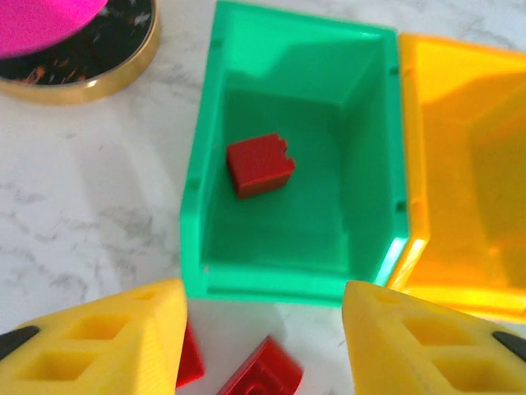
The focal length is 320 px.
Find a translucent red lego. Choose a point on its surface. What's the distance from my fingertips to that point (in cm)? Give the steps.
Where the fingertips would meet: pixel (265, 296), depth ≈ 9.5 cm
Translucent red lego: pixel (260, 166), depth ≈ 21.9 cm
Forward = object depth - fingertip depth = 21.9 - 9.5 = 12.4 cm
Right of the fingertips ≈ -0.2 cm
Down from the fingertips ≈ -5.0 cm
Distance = sqrt(forward^2 + right^2 + down^2) = sqrt(12.4^2 + (-0.2)^2 + (-5.0)^2) = 13.4 cm
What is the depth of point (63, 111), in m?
0.249
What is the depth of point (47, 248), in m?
0.220
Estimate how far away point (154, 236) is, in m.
0.231
